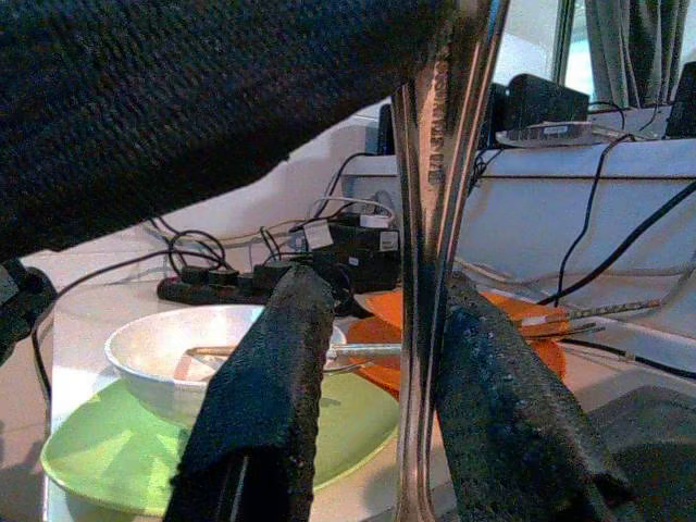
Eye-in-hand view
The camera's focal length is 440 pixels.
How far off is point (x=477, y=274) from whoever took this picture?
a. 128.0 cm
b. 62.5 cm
b.

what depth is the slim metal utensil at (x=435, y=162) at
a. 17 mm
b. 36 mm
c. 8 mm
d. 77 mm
d.

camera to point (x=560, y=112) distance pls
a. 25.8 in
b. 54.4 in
a.

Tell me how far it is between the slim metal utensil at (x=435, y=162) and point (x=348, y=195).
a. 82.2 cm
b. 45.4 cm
a.

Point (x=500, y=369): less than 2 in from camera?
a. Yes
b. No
b.

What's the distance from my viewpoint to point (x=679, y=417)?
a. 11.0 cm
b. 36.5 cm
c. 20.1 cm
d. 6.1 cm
b.

